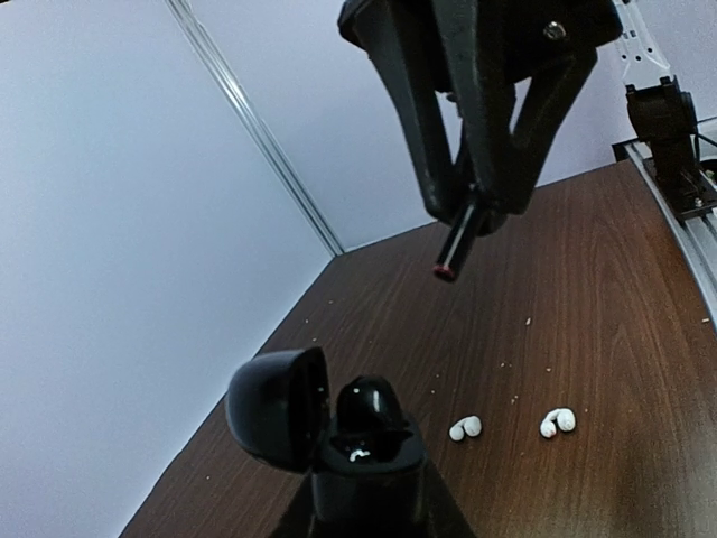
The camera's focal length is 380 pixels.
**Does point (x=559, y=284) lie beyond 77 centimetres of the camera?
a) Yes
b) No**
b) No

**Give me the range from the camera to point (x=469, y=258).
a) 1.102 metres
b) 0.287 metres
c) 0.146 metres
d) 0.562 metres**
d) 0.562 metres

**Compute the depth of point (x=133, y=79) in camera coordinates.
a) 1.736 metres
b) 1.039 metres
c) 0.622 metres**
c) 0.622 metres

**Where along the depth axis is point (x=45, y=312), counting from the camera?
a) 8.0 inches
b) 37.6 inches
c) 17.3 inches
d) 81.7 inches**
c) 17.3 inches

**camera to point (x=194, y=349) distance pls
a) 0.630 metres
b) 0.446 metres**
a) 0.630 metres

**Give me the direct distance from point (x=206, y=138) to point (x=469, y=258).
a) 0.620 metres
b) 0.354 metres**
a) 0.620 metres

